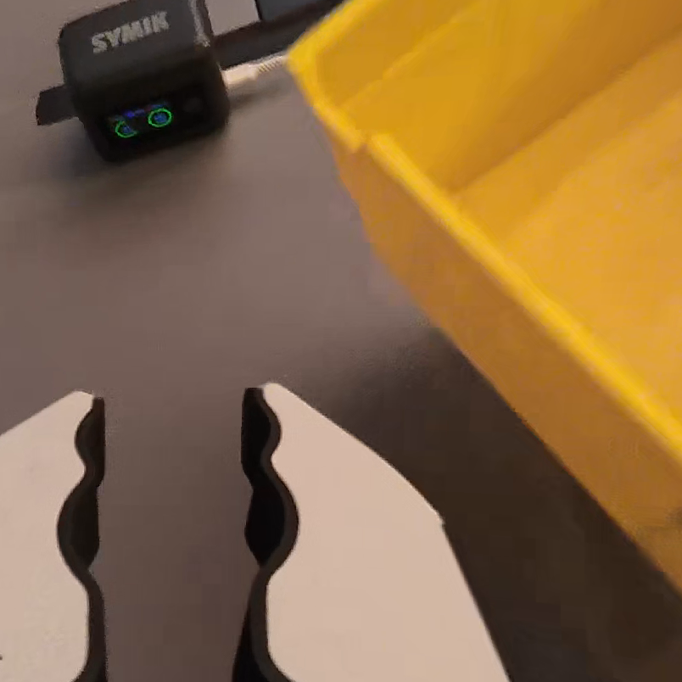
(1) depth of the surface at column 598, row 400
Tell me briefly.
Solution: It's 160 mm away.
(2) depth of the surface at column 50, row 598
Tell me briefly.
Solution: It's 71 mm away.
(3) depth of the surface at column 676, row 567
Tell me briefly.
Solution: It's 194 mm away.
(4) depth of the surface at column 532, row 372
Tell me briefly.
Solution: It's 185 mm away.
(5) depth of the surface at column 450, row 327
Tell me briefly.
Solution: It's 226 mm away.
